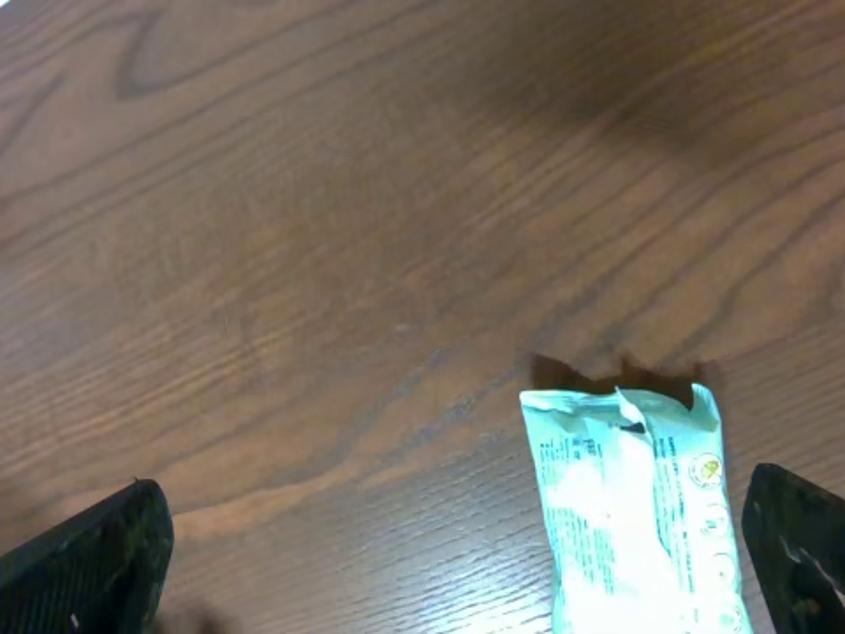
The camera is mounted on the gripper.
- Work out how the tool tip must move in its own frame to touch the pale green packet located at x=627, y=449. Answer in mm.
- Right: 70 mm, down: 67 mm, forward: 106 mm.
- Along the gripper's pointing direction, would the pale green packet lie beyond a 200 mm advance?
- No.
